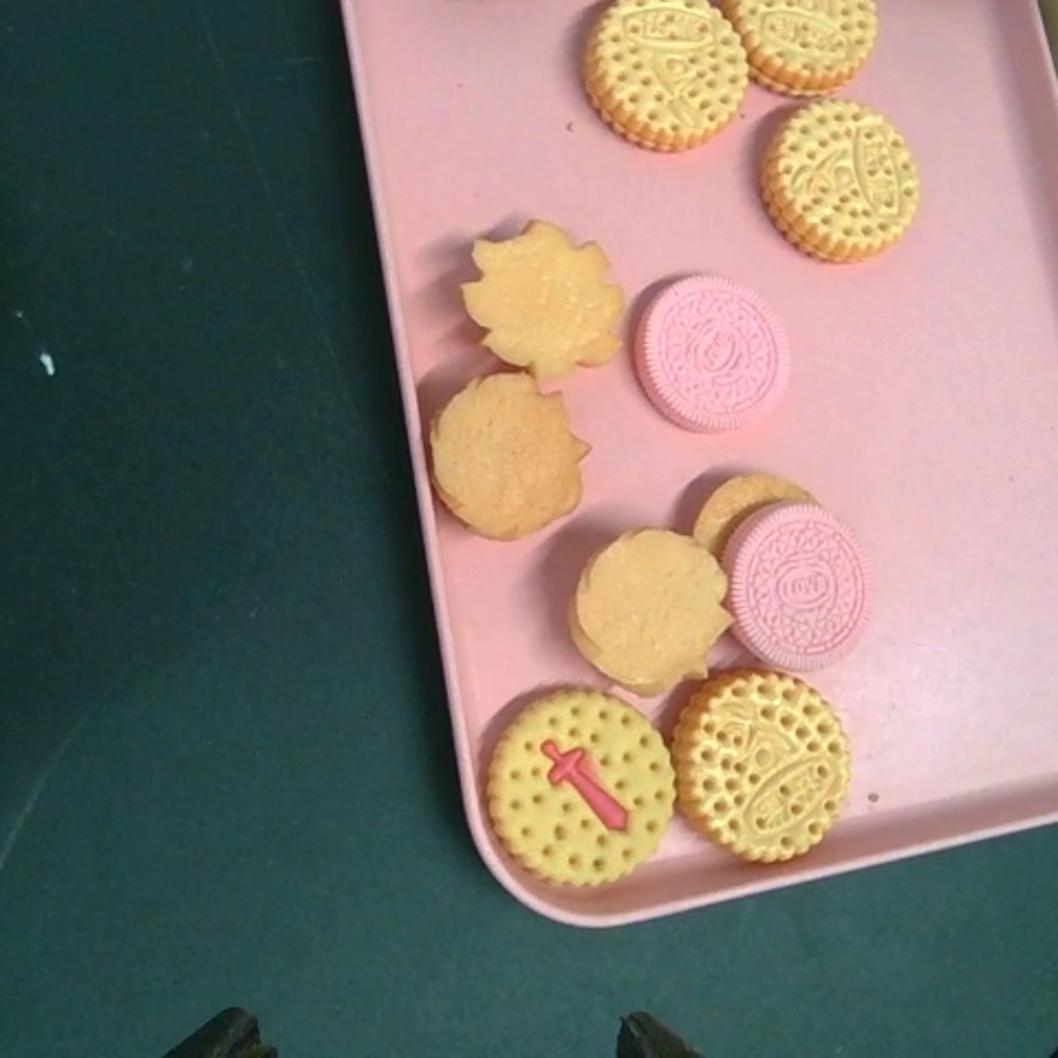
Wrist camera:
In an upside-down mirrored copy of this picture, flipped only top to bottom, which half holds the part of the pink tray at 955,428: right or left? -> right
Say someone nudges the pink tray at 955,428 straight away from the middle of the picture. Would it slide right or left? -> right
